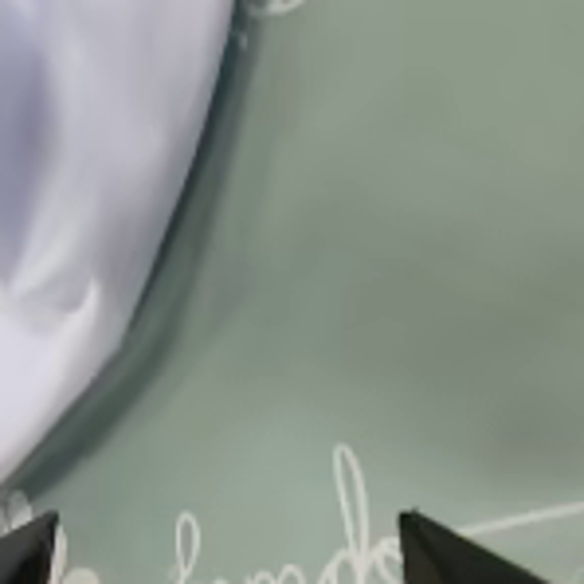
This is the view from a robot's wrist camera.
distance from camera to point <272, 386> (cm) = 22.9
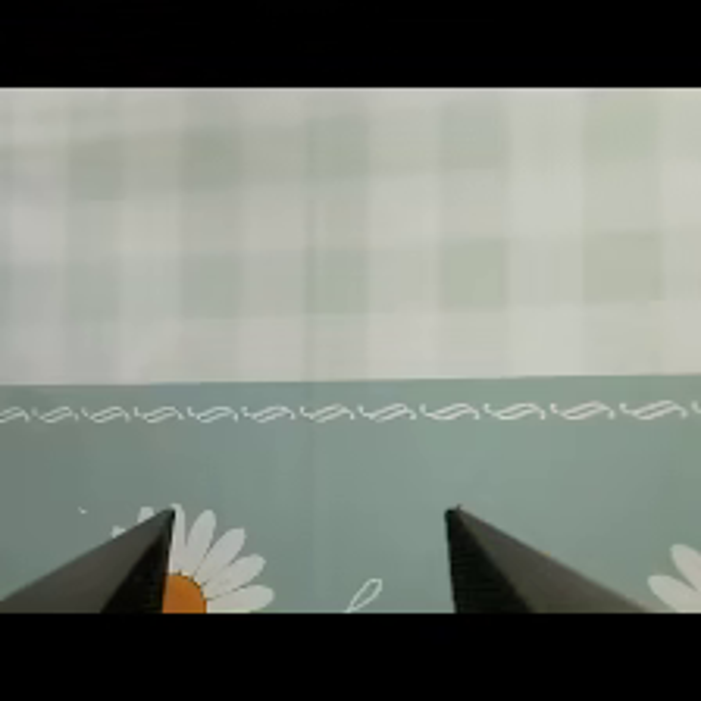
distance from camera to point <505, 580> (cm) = 15.5
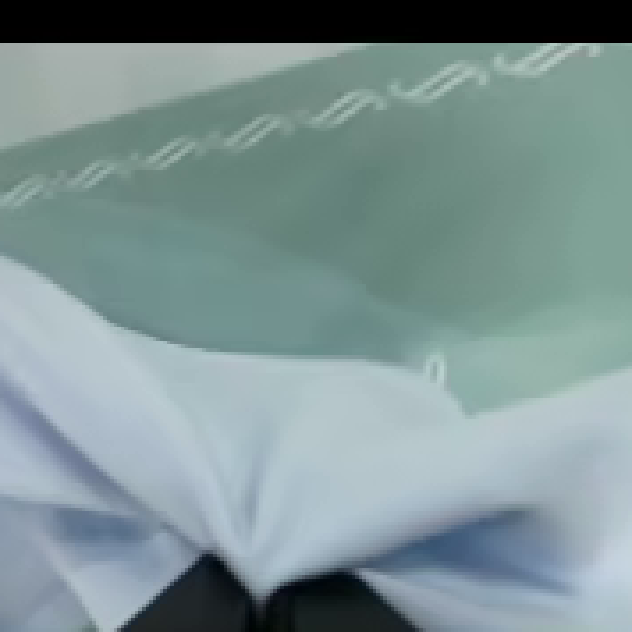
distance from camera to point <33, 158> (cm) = 35.2
